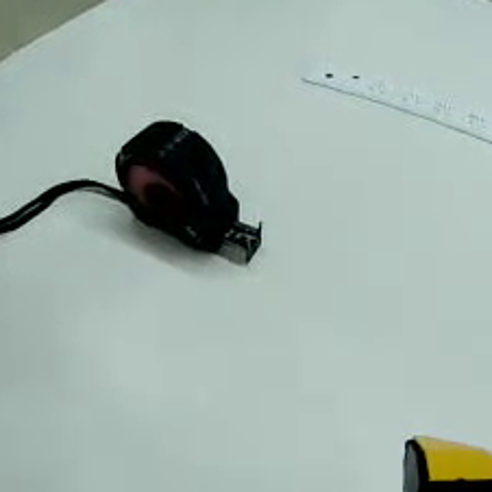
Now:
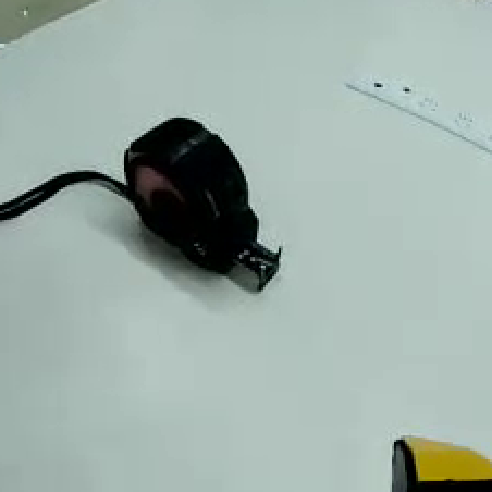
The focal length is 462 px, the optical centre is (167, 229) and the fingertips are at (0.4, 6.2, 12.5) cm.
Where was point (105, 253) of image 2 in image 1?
[105, 249]
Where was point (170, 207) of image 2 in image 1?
[163, 198]
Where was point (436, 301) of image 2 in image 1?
[404, 258]
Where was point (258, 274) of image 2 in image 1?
[244, 248]
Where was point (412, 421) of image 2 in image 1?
[402, 379]
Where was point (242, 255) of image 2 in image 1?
[229, 234]
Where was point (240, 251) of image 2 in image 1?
[227, 230]
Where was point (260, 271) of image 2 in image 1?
[246, 245]
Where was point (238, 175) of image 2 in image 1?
[218, 164]
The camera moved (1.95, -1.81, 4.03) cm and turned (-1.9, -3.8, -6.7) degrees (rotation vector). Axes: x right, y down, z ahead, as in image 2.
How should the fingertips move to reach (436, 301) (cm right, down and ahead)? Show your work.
In image 1: (404, 258)
Lens distortion: too large to triangulate
Depth: about 27.5 cm
Right of the camera: about 18.4 cm
Down from the camera: about 4.9 cm
From the fingertips = (right, down, depth) - fingertips = (18.4, 4.9, 27.5) - (0.4, 6.2, 12.5) = (18.0, -1.3, 15.0) cm
Is that point where the fingertips would close? no
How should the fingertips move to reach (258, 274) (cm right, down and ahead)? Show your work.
In image 1: (244, 248)
Lens distortion: small
Without the rotation = (244, 248) rotated by (1.9, 3.8, 6.7) degrees = (274, 244)
Parallax in y = 244 - 274 = -30 px
Pixels from centre = 244 - 229 = 15 px
Depth = (focal length * move down - pixels from centre * move ahead) / parallax = (462 * (-1.81) - 15 * 4.03) / (-30) = (-836.22 - 60.45) / (-30) = -896.67 / (-30) = 29.9 cm
Right of the camera = (x - centre x) * depth / focal length = (258 - 167) * 29.9 / 462 = 5.9 cm
Down from the camera = (y - centre y) * depth / focal length = (274 - 229) * 29.9 / 462 = 2.9 cm
From the fingertips = (right, down, depth) - fingertips = (5.9, 2.9, 29.9) - (0.4, 6.2, 12.5) = (5.5, -3.3, 17.4) cm
Is that point where the fingertips would close? no
